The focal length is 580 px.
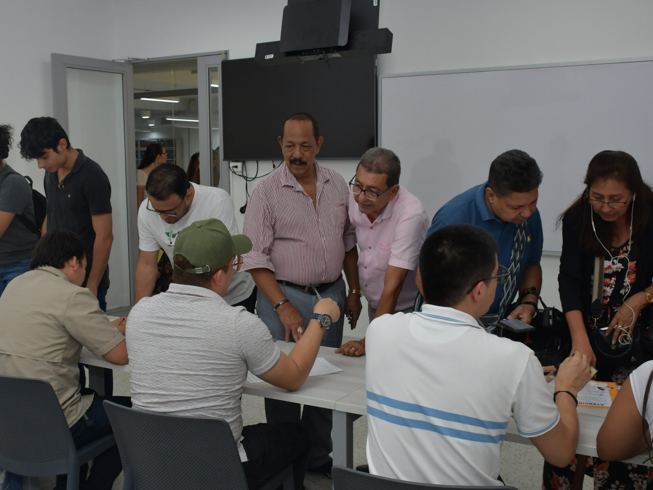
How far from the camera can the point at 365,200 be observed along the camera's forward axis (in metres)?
2.28

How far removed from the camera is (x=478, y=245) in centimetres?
138

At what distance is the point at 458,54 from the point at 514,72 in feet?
1.41

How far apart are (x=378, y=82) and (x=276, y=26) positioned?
40.6 inches

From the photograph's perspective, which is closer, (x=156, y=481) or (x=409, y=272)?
(x=156, y=481)

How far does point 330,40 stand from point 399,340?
158 cm

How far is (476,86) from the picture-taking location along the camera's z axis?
13.3 feet

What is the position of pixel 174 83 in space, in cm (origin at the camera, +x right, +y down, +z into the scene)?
(-170, -180, 646)

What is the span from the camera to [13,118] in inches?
192

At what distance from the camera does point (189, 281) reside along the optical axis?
1693 millimetres

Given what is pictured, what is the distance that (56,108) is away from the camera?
5010 mm

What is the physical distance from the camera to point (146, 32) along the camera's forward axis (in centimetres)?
536

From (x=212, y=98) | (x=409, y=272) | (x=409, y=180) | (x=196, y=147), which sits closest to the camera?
(x=409, y=272)

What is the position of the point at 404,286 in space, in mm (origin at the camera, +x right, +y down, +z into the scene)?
(333, 177, 2490)

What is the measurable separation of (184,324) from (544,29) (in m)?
3.34

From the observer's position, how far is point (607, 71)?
3691mm

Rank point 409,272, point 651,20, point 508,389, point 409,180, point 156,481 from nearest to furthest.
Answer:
point 508,389
point 156,481
point 409,272
point 651,20
point 409,180

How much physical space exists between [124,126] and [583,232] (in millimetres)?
4576

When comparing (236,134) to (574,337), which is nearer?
(574,337)

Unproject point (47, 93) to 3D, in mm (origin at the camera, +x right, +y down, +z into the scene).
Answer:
(-2460, -1331, 5099)

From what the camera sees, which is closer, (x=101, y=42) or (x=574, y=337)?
(x=574, y=337)

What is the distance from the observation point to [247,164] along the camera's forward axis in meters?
4.99

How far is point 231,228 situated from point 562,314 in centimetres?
151
